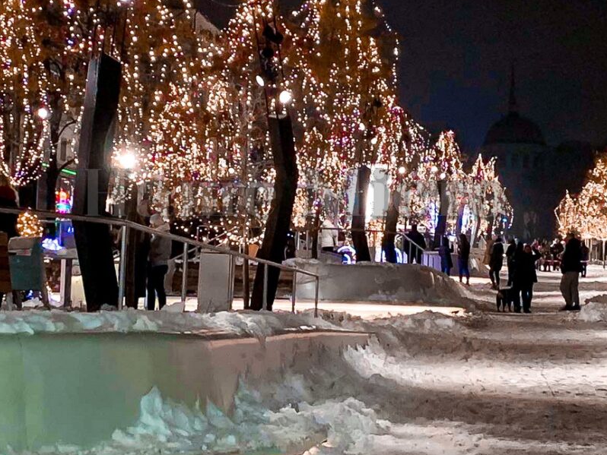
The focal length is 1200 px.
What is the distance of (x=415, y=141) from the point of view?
67.0 metres

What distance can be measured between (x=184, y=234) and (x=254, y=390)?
1979 cm

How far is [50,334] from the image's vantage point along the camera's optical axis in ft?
26.3

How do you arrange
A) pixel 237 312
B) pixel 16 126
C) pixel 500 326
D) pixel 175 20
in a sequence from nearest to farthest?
1. pixel 237 312
2. pixel 500 326
3. pixel 175 20
4. pixel 16 126

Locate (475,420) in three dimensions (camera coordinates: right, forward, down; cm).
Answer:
(168, 1175, 188)

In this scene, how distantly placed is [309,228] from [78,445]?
90.2 feet

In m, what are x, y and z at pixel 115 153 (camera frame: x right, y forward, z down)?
(-5.22, 33.23, -2.05)

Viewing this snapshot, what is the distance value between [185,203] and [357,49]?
27.0 feet

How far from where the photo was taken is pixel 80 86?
3438cm

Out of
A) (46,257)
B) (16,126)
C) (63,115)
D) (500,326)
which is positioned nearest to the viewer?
(46,257)

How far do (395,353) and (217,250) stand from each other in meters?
6.72

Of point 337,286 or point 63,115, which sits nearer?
point 337,286

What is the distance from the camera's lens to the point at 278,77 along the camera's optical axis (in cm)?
2255

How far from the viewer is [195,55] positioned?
117ft

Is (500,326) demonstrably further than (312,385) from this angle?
Yes

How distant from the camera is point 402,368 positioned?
16418mm

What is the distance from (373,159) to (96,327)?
34.2 meters

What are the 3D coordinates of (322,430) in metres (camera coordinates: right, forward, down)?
(0.16, 10.11, 1.70)

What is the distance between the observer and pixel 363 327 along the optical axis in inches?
802

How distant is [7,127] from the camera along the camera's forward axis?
39.1m

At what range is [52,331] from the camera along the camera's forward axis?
26.6 feet

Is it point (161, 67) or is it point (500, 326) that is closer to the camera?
point (500, 326)

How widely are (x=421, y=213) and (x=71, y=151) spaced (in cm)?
2190
